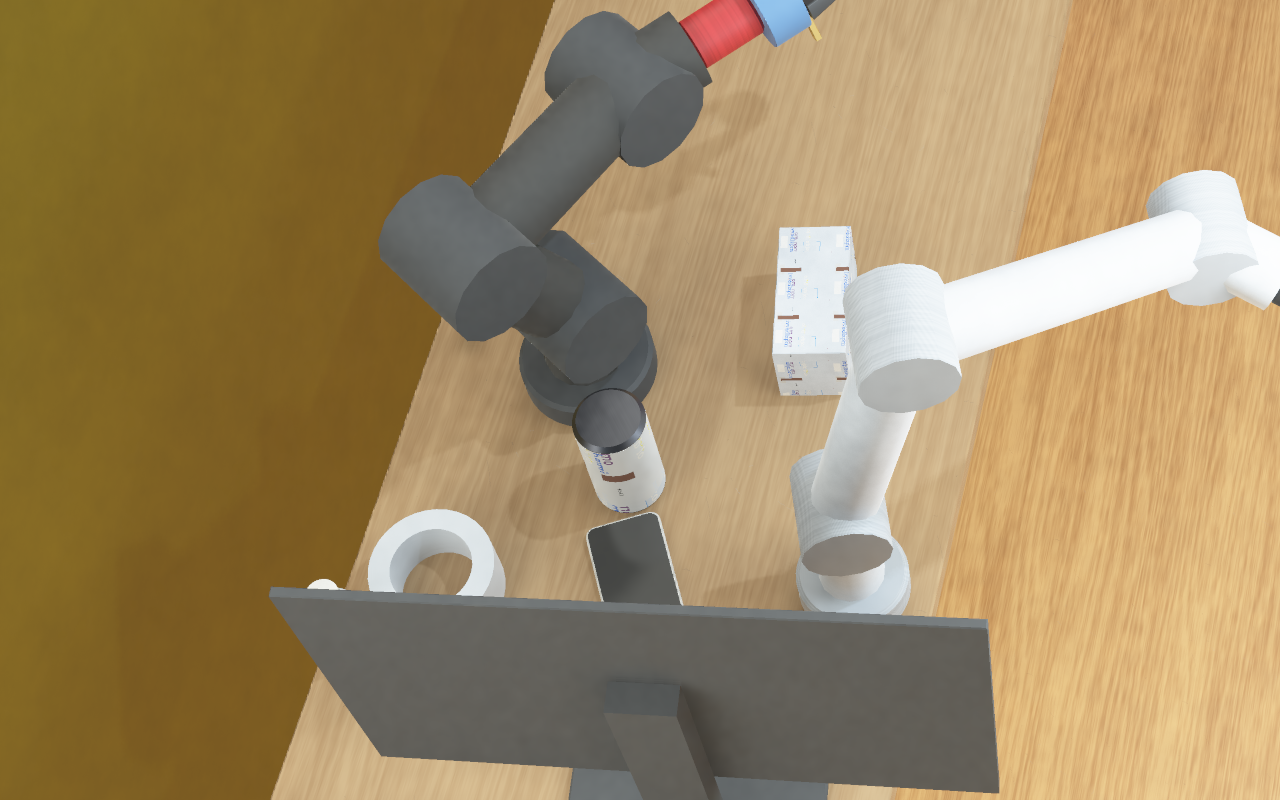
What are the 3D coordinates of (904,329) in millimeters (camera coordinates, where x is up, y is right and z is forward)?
(50, 188, 1615)

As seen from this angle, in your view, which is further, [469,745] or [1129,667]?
[1129,667]

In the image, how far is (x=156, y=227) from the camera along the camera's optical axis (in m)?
2.305

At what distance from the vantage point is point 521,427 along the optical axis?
2.141 meters

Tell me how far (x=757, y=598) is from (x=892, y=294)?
46.4 cm

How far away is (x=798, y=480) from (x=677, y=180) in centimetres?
48.6

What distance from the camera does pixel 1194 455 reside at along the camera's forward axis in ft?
9.955

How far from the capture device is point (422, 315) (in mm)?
3052

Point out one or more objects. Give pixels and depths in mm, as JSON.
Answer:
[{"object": "box", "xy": [812, 310], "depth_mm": 2064}]

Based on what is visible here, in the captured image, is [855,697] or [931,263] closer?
[855,697]

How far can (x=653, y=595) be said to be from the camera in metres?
2.022

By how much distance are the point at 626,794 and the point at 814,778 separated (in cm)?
19.0

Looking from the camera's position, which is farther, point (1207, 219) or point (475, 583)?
point (475, 583)

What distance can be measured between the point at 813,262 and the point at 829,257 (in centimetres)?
1.5

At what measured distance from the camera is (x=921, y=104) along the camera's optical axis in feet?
7.396

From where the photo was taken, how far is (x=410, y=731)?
6.035 ft

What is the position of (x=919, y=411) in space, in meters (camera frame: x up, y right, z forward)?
(-0.011, 0.256, 2.081)

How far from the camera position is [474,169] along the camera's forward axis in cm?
315.9
